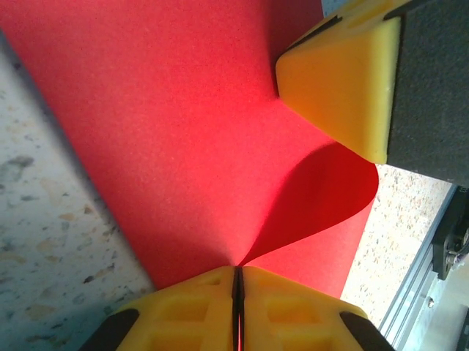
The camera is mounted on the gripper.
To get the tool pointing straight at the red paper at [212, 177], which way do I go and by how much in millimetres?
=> 8 millimeters to the left and 35 millimeters up
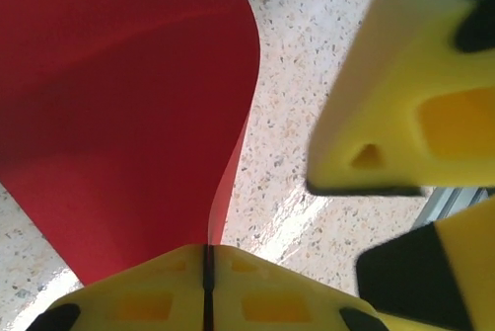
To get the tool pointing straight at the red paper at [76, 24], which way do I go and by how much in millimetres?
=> 45 millimeters to the left and 44 millimeters up
